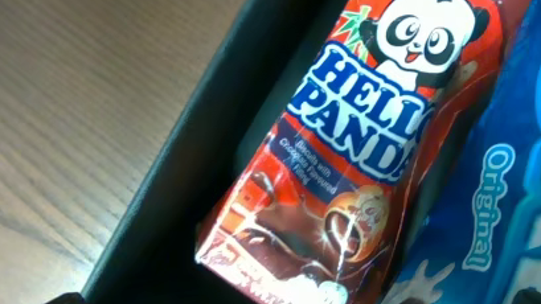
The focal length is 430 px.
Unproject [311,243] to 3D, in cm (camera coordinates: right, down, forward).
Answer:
(1.3, 3.0, 13.7)

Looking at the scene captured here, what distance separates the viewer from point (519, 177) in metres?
0.098

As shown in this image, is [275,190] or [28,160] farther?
[28,160]

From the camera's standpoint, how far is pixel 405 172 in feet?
0.415

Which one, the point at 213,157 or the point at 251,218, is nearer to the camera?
the point at 251,218

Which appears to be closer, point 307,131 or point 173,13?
point 307,131

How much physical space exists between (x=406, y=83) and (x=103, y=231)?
0.161 metres

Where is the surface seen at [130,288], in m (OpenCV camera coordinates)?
(-0.051, 0.050, 0.158)

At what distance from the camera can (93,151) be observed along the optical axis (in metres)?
0.210

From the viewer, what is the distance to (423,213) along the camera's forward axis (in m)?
0.135

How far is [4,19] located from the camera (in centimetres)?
21.6

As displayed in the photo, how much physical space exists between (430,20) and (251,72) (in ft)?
0.194

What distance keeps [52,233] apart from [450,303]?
0.191 metres

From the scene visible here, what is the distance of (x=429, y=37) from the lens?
0.395 feet

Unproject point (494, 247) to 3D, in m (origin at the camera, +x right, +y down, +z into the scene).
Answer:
(0.054, 0.023, 0.099)

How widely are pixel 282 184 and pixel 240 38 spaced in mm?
47

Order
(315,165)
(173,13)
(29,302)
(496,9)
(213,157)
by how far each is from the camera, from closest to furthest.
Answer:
(496,9), (315,165), (213,157), (173,13), (29,302)

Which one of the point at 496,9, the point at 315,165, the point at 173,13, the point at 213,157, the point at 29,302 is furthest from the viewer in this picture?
the point at 29,302

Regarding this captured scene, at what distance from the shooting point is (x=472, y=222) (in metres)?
0.106

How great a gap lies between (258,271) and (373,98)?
0.226ft

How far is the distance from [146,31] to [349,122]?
0.118m

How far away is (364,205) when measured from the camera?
5.07 inches

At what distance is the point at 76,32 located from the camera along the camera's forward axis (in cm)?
20.8
